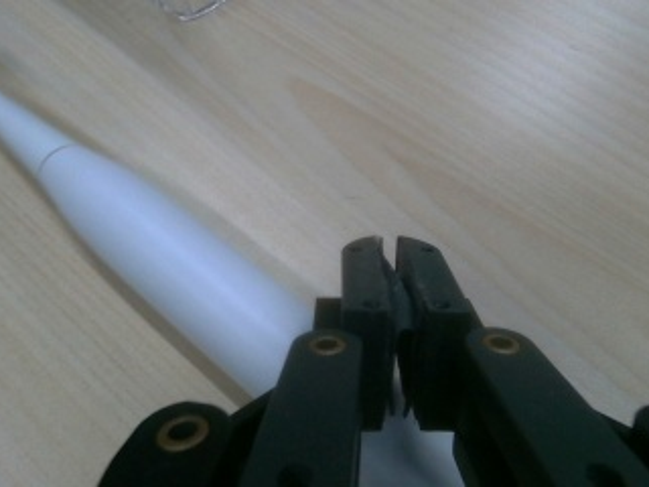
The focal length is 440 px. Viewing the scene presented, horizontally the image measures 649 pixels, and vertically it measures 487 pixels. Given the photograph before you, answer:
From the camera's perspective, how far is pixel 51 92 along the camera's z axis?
16.3 centimetres

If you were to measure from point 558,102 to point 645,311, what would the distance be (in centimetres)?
8.3

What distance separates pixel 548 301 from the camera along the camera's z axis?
0.429 feet

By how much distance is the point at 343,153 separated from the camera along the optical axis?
15.3 cm

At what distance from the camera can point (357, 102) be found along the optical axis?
162 mm

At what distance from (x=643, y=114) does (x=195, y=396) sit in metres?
0.186

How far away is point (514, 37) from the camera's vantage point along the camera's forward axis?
17.8 centimetres

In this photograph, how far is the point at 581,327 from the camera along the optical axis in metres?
0.127

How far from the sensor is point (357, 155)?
15.2 centimetres

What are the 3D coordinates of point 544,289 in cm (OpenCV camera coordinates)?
(6.8, 1.4, 13.2)

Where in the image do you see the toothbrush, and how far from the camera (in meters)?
(151, 244), 0.130 meters

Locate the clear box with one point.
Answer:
[185, 7]

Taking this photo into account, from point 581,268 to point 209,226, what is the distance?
0.118m

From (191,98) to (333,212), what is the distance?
6.9 centimetres

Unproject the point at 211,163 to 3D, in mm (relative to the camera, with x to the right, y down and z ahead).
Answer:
(-38, -27, 150)

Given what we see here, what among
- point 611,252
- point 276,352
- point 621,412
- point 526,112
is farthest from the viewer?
point 526,112

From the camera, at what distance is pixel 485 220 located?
0.466 feet

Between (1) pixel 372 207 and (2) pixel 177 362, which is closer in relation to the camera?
(2) pixel 177 362

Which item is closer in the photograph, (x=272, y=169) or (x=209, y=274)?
(x=209, y=274)
